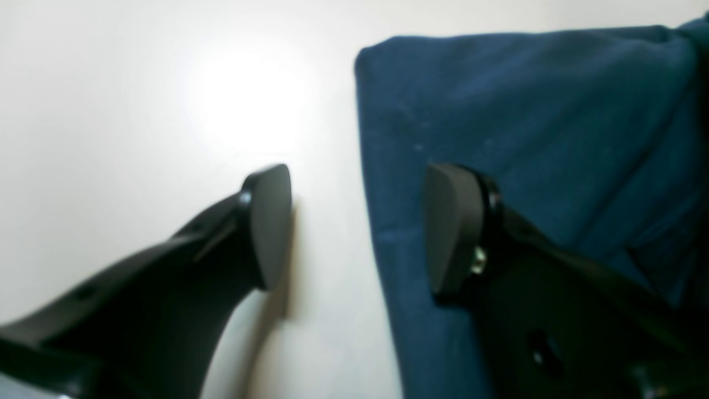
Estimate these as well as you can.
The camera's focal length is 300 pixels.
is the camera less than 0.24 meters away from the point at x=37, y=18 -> yep
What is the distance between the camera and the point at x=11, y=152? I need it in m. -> The depth is 0.115 meters.
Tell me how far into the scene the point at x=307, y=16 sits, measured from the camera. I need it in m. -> Close to 0.146 meters.
